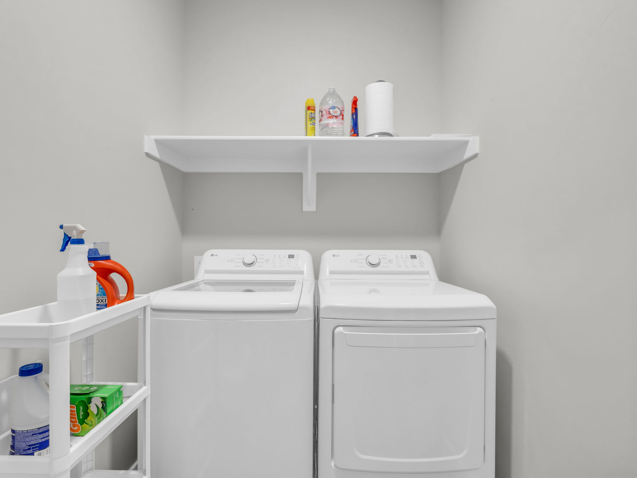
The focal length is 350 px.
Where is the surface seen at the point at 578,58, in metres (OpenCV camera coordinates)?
(0.72, -0.50, 0.97)

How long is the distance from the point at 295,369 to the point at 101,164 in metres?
0.94

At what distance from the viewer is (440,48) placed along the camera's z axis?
189 centimetres

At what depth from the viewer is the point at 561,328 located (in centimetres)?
103

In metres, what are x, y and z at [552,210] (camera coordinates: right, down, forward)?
(0.71, -0.09, 1.06)

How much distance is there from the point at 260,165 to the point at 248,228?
351 millimetres

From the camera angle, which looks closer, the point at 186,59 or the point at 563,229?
the point at 563,229

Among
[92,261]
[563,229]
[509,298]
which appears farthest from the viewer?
[509,298]

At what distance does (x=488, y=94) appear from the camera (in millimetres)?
1414

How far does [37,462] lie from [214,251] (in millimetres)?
1135

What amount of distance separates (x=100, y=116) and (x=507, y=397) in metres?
1.75

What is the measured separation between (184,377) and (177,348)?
9 cm

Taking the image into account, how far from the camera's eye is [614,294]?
87cm

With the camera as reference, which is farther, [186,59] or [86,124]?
[186,59]

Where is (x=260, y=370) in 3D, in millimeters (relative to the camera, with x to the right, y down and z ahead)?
(-182, 411, 1086)

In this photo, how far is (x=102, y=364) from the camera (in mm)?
1174

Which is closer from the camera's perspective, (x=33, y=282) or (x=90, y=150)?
(x=33, y=282)

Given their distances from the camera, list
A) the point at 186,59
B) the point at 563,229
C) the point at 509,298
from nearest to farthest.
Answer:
the point at 563,229 < the point at 509,298 < the point at 186,59

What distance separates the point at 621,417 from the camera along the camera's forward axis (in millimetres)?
849

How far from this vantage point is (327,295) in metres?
1.17

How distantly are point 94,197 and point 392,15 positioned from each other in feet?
5.66

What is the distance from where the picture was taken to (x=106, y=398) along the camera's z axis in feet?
2.56

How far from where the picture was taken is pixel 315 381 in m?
1.25
